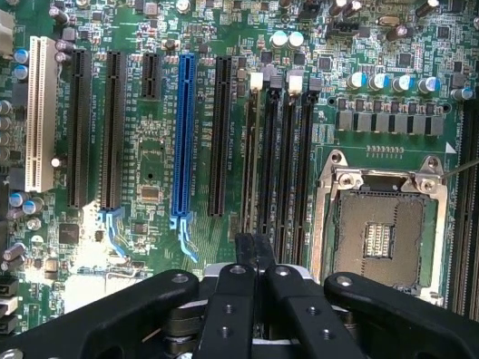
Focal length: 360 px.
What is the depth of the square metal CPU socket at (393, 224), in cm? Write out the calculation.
Actual size ≈ 7.6 cm
Endpoints: (315, 219), (444, 228)
Apparent size = √((444 - 315)² + (228 - 219)²) = 129 px
Distance = focal length · actual size / apparent size = 360 · 7.6 / 129 = 21.2 cm
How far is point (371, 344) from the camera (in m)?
0.098
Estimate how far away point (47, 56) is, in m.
0.192
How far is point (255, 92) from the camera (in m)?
0.193
